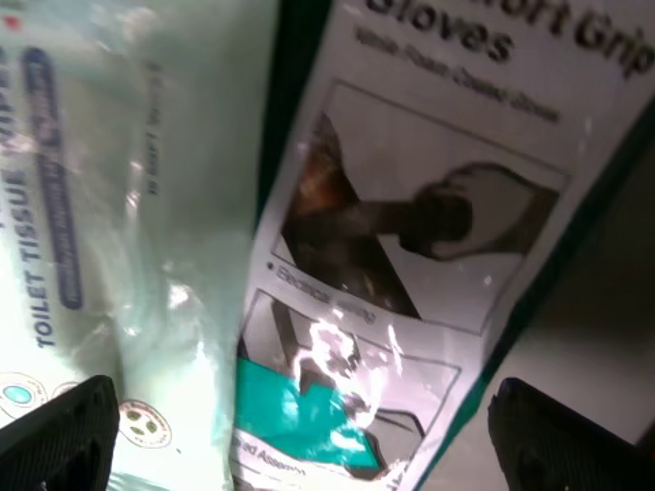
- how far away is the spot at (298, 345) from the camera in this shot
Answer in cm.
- 9.9 centimetres
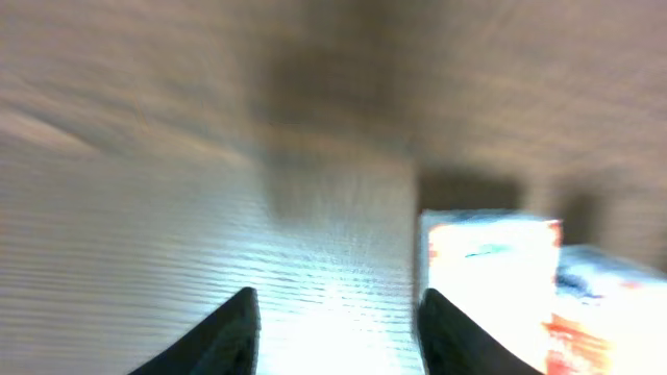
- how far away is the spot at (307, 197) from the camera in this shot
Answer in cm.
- 16.5 centimetres
